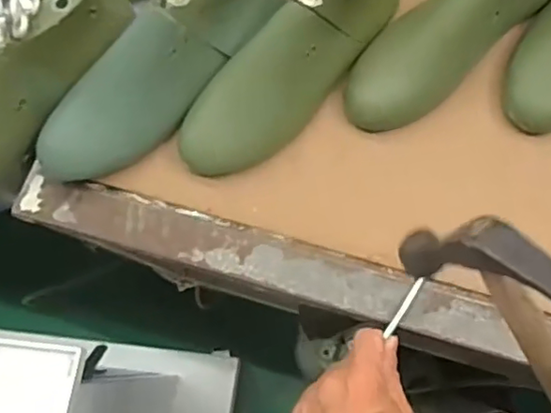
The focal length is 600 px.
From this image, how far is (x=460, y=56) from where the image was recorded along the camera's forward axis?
48.3 centimetres

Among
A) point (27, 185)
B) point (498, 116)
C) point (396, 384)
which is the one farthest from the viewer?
point (27, 185)

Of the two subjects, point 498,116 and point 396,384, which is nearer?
point 396,384

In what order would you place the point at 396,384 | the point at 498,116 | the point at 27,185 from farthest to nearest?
1. the point at 27,185
2. the point at 498,116
3. the point at 396,384

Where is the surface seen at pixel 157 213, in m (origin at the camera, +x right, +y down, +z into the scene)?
(-0.098, 0.005, 0.526)

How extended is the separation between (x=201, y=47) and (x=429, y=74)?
7.63 inches

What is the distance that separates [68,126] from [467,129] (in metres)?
0.333

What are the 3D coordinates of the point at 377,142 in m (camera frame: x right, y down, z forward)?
(0.090, -0.056, 0.514)

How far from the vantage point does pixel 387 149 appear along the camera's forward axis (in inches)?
20.19

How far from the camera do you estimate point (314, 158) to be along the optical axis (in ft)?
1.688

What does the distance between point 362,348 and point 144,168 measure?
0.241 m

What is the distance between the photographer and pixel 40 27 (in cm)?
48.8

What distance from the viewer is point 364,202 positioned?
1.689 ft

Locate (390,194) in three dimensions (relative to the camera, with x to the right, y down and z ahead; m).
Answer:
(0.101, -0.011, 0.513)

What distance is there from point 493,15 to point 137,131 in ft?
1.024

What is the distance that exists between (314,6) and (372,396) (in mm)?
293

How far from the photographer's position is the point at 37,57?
0.501m

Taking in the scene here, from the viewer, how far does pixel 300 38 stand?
48.0 centimetres

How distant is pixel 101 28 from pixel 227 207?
18.7 centimetres

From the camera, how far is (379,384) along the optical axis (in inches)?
16.82

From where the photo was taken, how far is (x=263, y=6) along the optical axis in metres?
0.515
